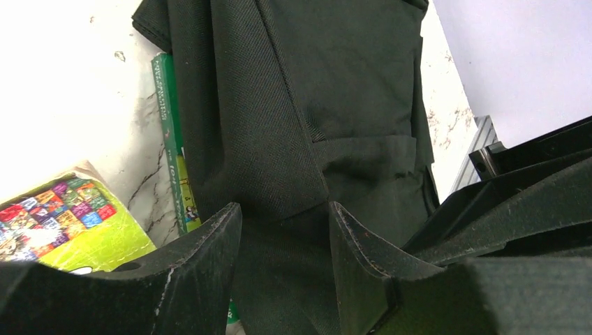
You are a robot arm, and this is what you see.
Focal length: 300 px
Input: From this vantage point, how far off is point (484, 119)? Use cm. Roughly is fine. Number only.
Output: 62
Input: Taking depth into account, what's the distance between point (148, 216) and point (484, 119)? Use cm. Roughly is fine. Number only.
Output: 66
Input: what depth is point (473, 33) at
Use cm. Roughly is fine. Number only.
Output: 52
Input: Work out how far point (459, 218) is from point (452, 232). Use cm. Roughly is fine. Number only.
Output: 1
